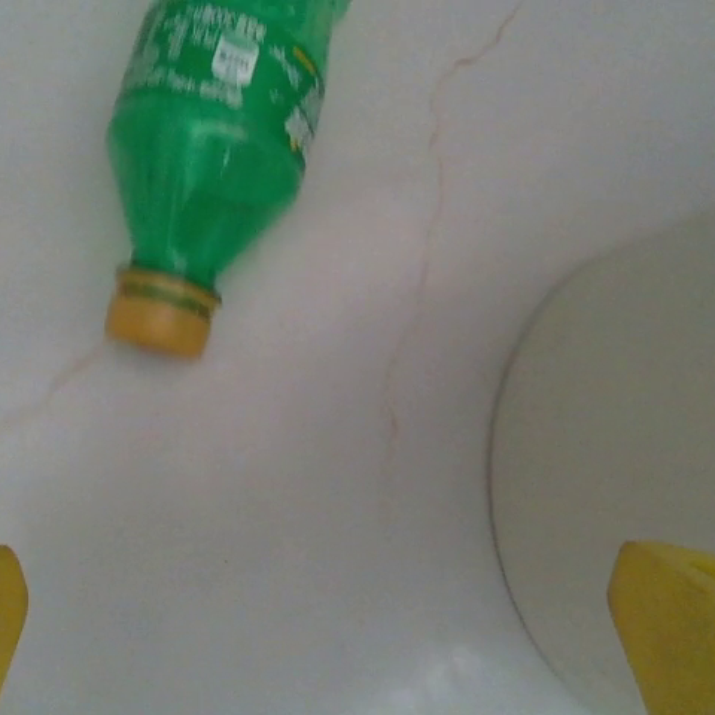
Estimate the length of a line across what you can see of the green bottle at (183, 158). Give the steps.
Physical size: about 5.9 cm
Edge pixels: (107, 138), (298, 188)
Size in the image = sqrt((298 - 107)^2 + (188 - 138)^2) = 197 px
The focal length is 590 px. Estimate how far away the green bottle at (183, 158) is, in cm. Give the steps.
Depth = focal length * physical size / size in the image = 590 * 5.9 / 197 = 17.7 cm
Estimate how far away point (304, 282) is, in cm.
21.9
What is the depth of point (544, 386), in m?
0.22
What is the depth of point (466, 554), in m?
0.22
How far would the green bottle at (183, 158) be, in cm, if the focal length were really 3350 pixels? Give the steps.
Depth = focal length * physical size / size in the image = 3350 * 5.9 / 197 = 100.3 cm
